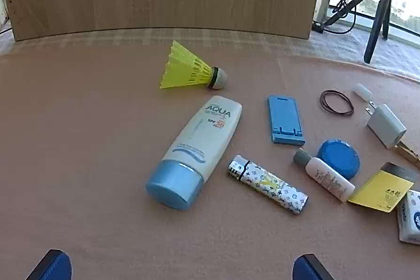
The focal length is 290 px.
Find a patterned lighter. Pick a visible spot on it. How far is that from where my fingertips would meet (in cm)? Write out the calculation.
Where the fingertips would meet: pixel (181, 246), depth ~ 13.1 cm
Patterned lighter: pixel (267, 184), depth ~ 26.1 cm
Forward = object depth - fingertip depth = 26.1 - 13.1 = 13.0 cm
Right of the fingertips ~ 8.0 cm
Down from the fingertips ~ -2.2 cm
Distance = sqrt(forward**2 + right**2 + down**2) = sqrt(13.0**2 + 8.0**2 + (-2.2)**2) = 15.4 cm
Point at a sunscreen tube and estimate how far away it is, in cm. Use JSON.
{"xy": [197, 151], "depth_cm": 25.9}
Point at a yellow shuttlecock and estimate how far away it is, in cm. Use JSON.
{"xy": [190, 68], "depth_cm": 32.2}
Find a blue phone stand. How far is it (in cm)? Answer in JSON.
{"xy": [285, 119], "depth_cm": 32.0}
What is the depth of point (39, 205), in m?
0.26
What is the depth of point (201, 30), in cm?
44.8
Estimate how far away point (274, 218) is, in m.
0.25
